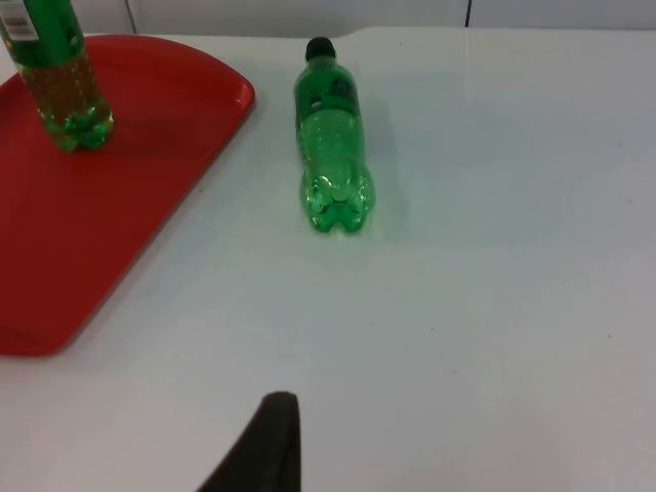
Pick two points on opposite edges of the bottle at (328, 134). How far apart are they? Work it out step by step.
Actual size ~ 5.6 cm
Edge pixels: (298, 137), (363, 132)
Apparent size = sqrt((363 - 298)**2 + (137 - 132)**2) = 65 px
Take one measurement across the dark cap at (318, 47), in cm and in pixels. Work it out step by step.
Actual size ~ 2.6 cm
Edge pixels: (306, 49), (333, 46)
Apparent size = sqrt((333 - 306)**2 + (49 - 46)**2) = 27 px
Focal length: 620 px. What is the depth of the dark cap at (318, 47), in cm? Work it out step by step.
Distance from the camera = focal length * actual size / apparent size = 620 * 2.6 / 27 = 59.7 cm
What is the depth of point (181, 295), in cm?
47.9
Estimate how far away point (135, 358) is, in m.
0.45
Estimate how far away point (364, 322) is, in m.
0.46
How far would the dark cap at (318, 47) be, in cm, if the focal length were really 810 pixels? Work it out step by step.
Distance from the camera = focal length * actual size / apparent size = 810 * 2.6 / 27 = 78.0 cm
